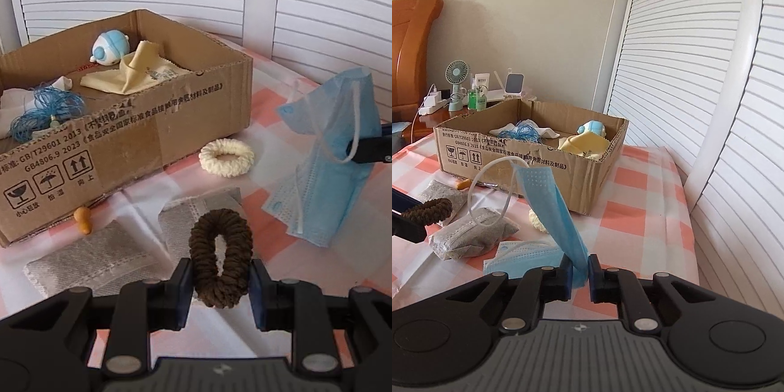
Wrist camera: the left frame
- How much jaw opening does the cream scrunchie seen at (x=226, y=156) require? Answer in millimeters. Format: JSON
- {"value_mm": 49}
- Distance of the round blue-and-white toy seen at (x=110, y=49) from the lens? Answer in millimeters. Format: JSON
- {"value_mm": 379}
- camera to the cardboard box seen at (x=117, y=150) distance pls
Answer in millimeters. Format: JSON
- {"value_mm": 239}
